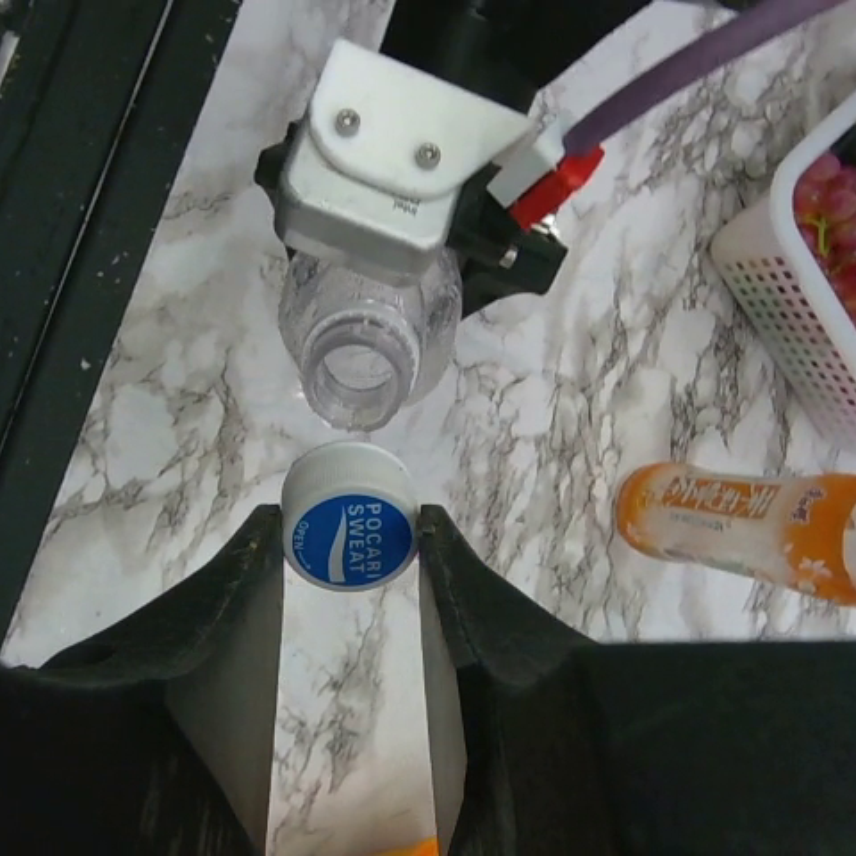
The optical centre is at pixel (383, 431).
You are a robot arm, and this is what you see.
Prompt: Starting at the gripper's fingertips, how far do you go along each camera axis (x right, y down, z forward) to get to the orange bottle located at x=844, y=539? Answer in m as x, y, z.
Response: (0.215, 0.029, 0.165)

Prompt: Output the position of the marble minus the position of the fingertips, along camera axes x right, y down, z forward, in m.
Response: (0.175, -0.063, 0.338)

